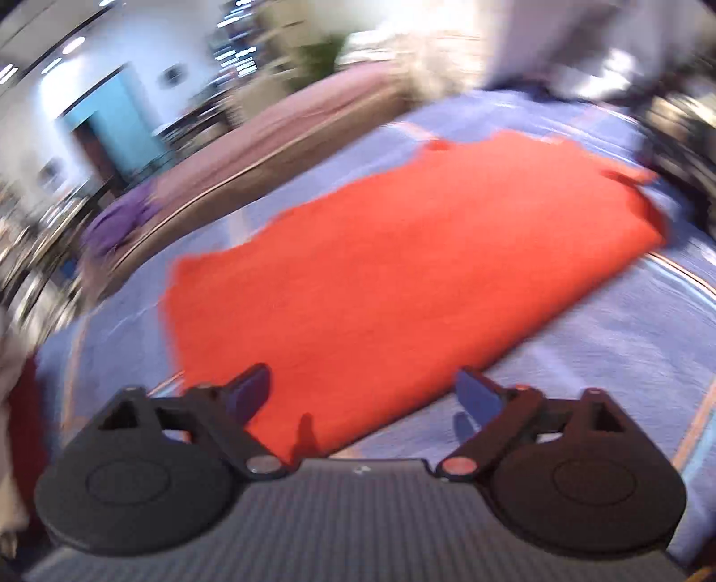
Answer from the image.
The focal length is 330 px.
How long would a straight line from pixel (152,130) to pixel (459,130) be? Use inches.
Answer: About 188.7 inches apart.
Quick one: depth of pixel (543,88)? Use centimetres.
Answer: It's roughly 46.3 centimetres from the lens.
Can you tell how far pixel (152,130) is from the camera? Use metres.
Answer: Depth: 3.564 metres.
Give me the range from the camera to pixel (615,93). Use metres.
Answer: Close to 0.392 metres.
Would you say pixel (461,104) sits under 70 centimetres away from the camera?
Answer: yes
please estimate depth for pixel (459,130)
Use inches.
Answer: 17.8 inches.
